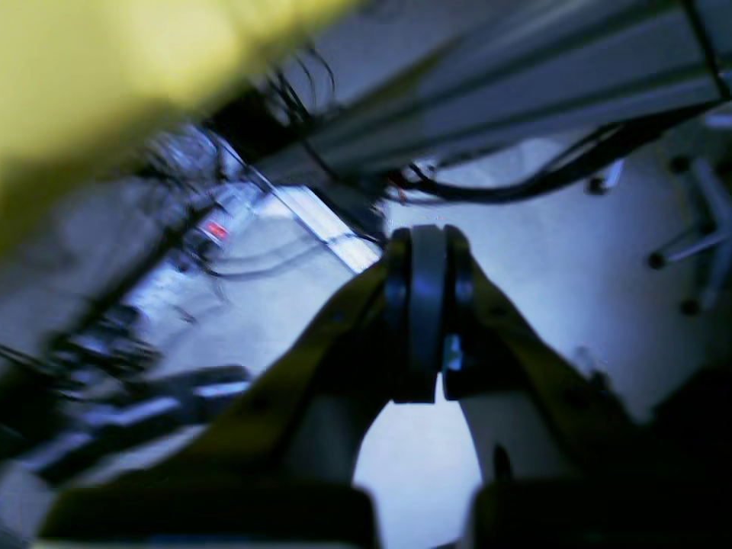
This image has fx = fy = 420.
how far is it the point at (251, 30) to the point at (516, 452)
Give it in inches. 7.6 in
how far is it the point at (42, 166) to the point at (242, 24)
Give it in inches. 3.7 in
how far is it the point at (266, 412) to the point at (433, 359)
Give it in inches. 1.8 in
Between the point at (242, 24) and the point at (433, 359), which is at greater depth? The point at (242, 24)
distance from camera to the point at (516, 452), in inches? 2.7 in
